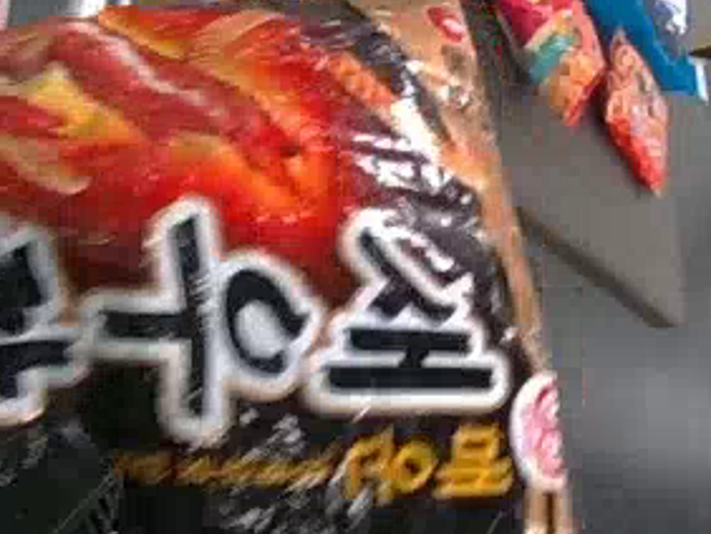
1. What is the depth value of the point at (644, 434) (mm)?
Roughly 3432 mm from the viewpoint.
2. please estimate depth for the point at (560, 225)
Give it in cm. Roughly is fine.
Roughly 115 cm from the viewpoint.
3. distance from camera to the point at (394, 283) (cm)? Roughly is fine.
It's 22 cm away.
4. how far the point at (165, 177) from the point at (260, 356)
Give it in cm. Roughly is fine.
About 4 cm.
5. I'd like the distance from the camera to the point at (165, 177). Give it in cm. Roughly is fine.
I'd estimate 21 cm.
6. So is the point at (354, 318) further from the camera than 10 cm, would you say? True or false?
true
